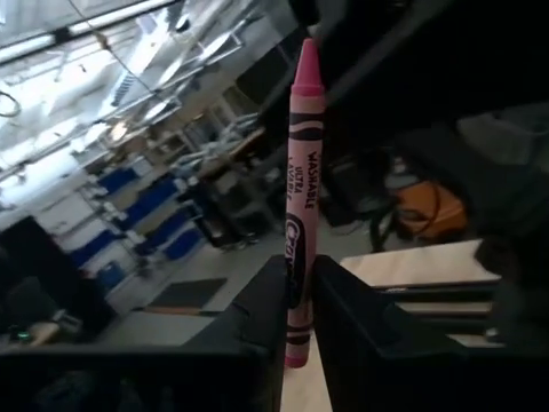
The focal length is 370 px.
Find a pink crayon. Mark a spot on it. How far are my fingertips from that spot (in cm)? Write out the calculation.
Where the fingertips would meet: at (303, 274), depth ≈ 11.0 cm
Pink crayon: at (301, 161), depth ≈ 9.3 cm
Ahead = object depth − fingertip depth = 9.3 − 11.0 = -1.7 cm
Right of the fingertips ≈ -0.2 cm
Down from the fingertips ≈ -3.1 cm
Distance = √(ahead² + right² + down²) = √((-1.7)² + (-0.2)² + (-3.1)²) = 3.5 cm
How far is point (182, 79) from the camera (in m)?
5.044
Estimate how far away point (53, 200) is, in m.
4.748
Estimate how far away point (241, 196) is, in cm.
418.4
